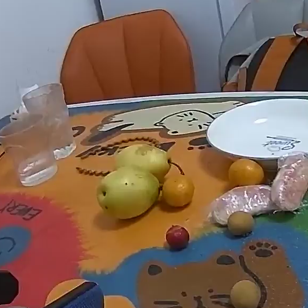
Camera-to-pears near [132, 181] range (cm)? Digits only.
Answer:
46.9
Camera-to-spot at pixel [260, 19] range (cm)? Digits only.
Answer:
113.6
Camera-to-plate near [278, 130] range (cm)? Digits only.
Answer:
59.6
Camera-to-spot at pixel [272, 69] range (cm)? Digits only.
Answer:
100.5
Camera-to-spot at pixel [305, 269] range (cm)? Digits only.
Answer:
34.4
